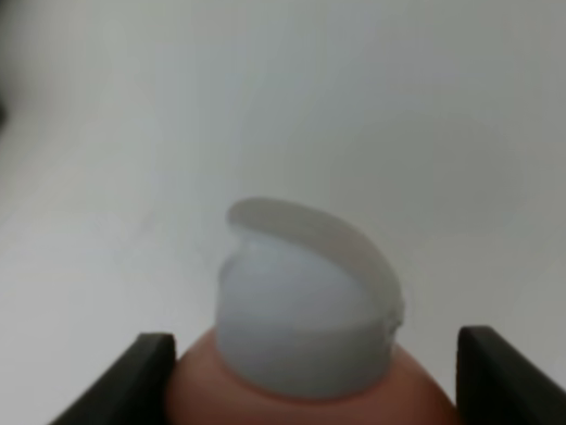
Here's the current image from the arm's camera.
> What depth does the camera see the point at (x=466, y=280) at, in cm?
21 centimeters
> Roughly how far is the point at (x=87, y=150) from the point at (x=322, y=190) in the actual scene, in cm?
8 centimeters
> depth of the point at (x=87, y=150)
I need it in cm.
22 centimeters
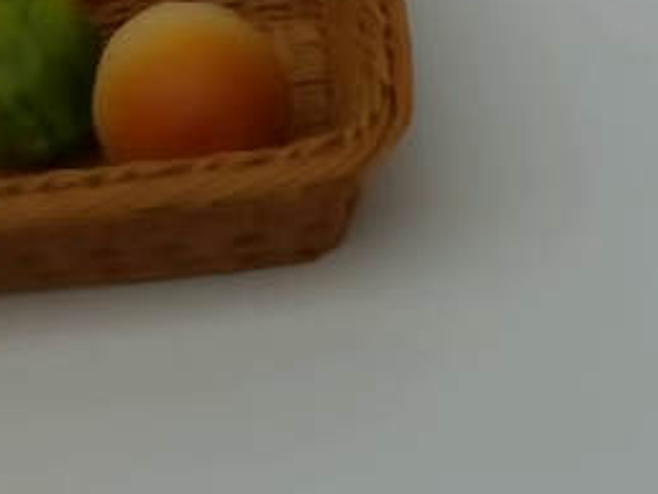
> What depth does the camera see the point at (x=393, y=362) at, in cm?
52 centimeters
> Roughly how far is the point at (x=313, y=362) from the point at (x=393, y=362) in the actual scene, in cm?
3 centimeters
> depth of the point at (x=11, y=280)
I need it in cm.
55 centimeters
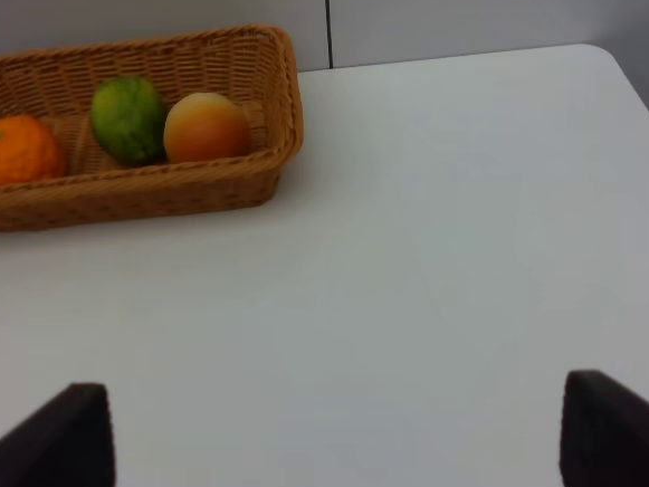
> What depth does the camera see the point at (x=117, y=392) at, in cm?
44 centimeters
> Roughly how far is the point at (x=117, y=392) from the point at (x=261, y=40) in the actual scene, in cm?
35 centimeters
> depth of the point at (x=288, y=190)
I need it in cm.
57 centimeters
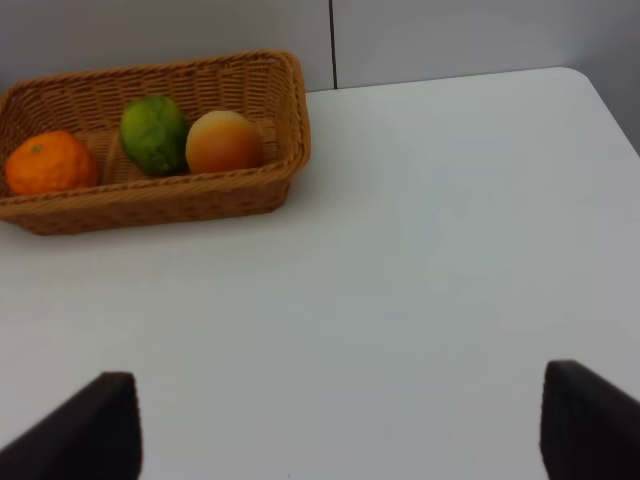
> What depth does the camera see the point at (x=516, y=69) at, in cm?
69 centimeters
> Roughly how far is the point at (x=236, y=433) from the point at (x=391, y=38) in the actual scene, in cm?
44 centimeters
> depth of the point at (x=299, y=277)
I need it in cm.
50 centimeters
